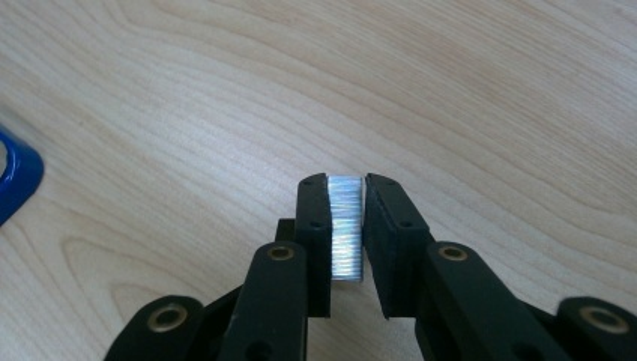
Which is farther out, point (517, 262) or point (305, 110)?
point (305, 110)
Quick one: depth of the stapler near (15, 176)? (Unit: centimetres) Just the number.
12.6
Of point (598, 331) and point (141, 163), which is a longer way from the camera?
point (141, 163)
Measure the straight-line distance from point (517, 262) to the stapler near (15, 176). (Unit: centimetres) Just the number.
19.1
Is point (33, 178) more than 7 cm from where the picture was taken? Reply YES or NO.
YES.
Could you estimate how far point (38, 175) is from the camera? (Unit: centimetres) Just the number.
13.3
